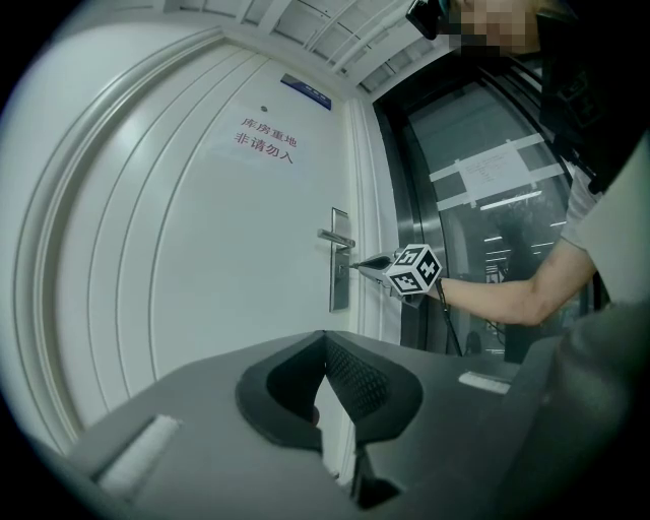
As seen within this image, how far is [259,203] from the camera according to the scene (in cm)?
35.2

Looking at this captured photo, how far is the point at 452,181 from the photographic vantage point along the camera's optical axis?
59.0 centimetres

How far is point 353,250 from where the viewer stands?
0.50m

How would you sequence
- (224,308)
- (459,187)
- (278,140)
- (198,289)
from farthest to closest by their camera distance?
1. (459,187)
2. (278,140)
3. (224,308)
4. (198,289)

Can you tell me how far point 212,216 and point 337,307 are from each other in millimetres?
402

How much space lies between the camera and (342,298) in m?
0.45

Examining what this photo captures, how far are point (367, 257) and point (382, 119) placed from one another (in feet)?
3.54

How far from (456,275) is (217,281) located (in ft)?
2.81

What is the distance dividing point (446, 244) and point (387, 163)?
553mm

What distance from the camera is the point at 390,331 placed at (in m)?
0.54

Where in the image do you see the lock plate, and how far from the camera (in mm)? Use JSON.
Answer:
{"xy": [338, 274], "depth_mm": 457}

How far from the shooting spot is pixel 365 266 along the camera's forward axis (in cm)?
39.2

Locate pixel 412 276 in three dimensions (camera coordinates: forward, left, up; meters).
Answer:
(0.249, -0.158, -0.037)

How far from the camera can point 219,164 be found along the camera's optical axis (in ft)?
0.98

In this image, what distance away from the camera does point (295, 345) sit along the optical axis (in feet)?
0.27

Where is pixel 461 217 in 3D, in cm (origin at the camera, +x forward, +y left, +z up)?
(55.5, -63.5, 17.6)

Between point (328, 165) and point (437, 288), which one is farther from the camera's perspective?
point (328, 165)

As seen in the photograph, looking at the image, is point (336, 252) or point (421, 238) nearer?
point (336, 252)
